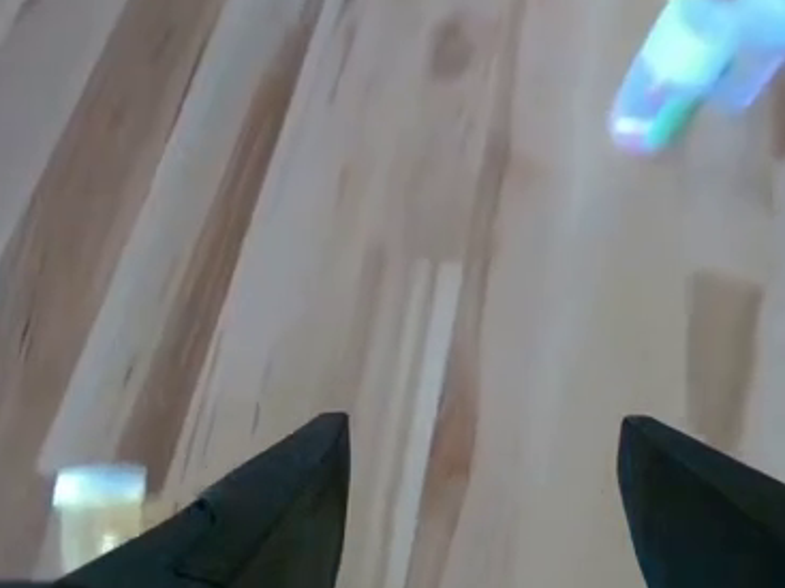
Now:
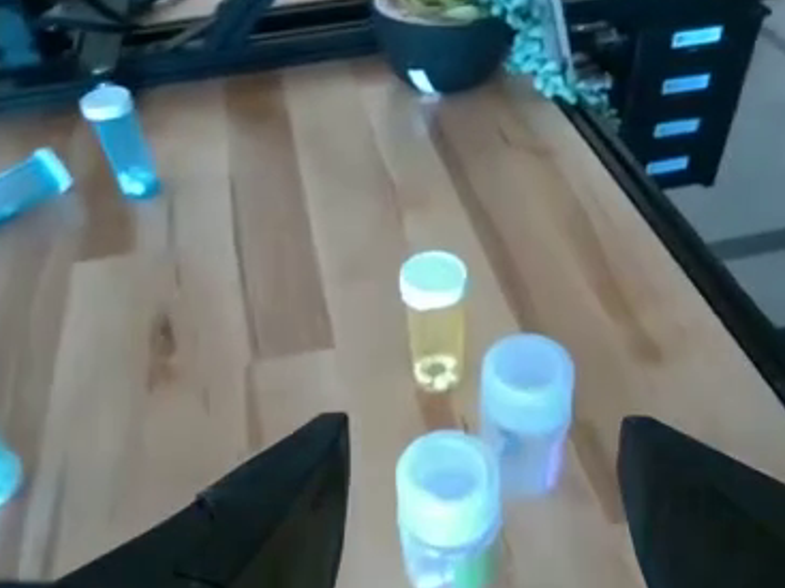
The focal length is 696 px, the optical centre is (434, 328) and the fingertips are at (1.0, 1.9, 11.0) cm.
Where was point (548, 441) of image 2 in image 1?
[766, 62]
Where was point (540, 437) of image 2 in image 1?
[762, 52]
